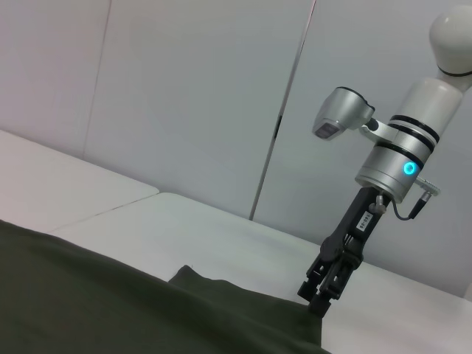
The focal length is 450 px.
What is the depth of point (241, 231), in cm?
75.5
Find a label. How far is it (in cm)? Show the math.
Position in the image: (366, 217)
Opposite edges: (359, 230), (369, 213)
Size in pixels = √((369 − 359)² + (230 − 213)²) = 20 px
Actual size ≈ 2.1 cm
Depth = focal length × actual size / size in pixels = 450 × 2.1 / 20 = 47.2 cm
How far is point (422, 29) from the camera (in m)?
0.696
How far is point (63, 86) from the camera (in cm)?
92.1
